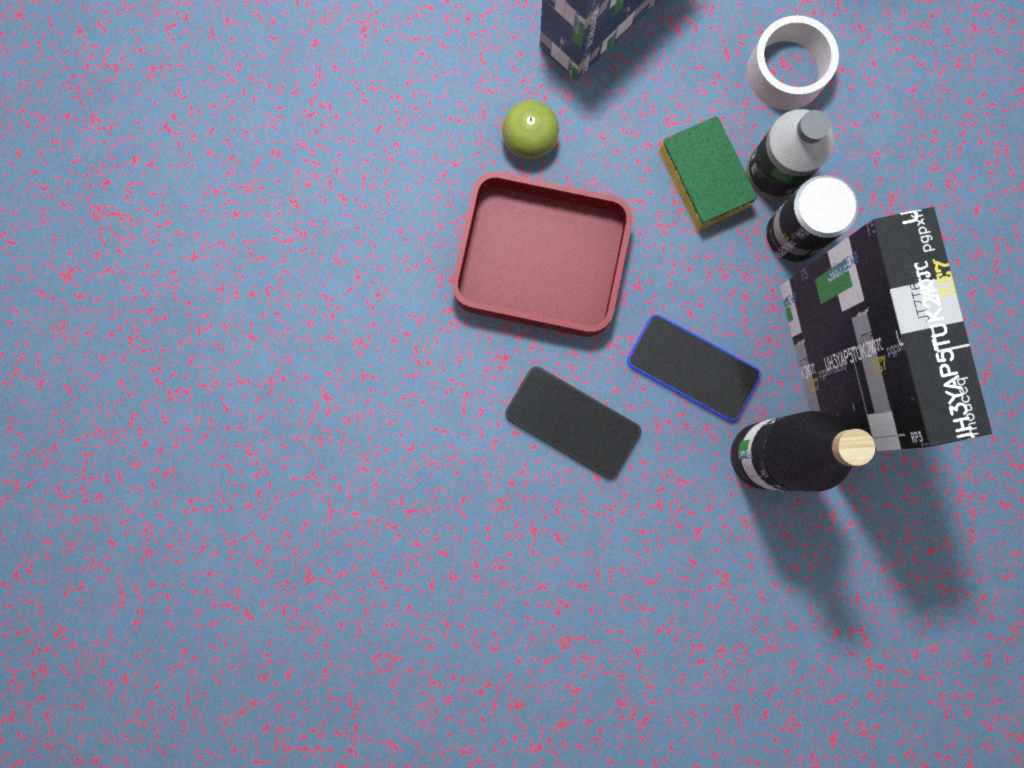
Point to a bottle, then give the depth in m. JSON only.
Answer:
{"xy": [799, 452], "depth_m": 0.887}

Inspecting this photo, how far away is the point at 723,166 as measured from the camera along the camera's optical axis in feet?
3.608

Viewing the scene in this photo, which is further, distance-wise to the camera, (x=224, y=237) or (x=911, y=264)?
(x=224, y=237)

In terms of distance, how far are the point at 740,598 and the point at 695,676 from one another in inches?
3.91

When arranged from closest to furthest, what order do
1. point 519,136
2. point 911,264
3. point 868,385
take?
point 911,264, point 868,385, point 519,136

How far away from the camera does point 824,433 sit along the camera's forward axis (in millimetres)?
868

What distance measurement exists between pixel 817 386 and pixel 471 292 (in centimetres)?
39.7

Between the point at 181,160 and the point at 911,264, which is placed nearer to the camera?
the point at 911,264

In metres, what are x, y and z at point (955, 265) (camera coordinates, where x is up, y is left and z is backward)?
(0.136, -0.509, -1.126)

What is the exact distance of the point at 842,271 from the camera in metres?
0.925

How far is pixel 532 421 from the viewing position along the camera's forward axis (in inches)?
43.38

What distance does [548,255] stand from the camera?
1.125 metres

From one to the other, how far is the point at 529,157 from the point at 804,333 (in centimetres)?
36.3

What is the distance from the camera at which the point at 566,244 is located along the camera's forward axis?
112.6 centimetres

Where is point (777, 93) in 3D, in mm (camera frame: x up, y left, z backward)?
(328, -300, -1108)

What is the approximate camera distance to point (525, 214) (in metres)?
1.130

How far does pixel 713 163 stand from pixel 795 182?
0.093 meters

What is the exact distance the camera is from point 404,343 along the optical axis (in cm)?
111.9
